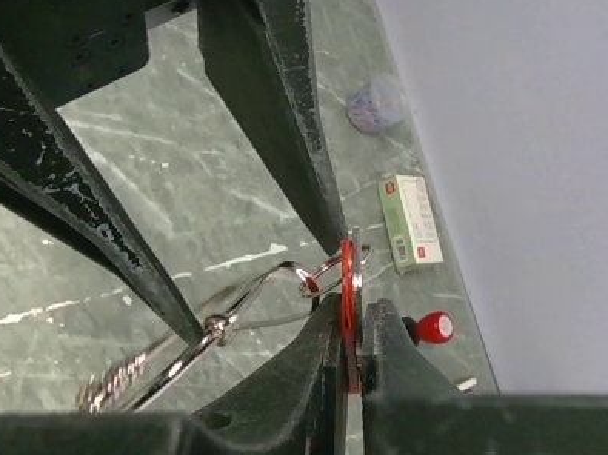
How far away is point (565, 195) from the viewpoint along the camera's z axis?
70.8 centimetres

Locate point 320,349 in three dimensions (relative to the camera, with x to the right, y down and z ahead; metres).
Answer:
(0.003, 0.021, 0.105)

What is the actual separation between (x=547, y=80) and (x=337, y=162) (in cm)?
27.3

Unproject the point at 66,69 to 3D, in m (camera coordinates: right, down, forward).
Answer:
(-0.063, -0.042, 0.171)

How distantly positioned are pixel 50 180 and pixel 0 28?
0.136 ft

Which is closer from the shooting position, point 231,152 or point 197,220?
point 197,220

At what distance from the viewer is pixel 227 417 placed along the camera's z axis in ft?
0.258

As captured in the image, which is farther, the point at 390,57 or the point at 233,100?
the point at 390,57

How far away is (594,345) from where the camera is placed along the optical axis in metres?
0.709

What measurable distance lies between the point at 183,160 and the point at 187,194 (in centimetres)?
3.3

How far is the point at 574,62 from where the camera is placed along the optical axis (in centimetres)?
67.2

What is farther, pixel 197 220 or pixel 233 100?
pixel 197 220

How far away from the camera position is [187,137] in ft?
1.930

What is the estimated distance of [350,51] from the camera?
2.558 feet

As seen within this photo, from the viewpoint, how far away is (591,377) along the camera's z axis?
719 millimetres

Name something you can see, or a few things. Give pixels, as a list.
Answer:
- red key (347,286)

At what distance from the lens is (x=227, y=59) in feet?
0.571

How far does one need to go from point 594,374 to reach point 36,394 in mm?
614
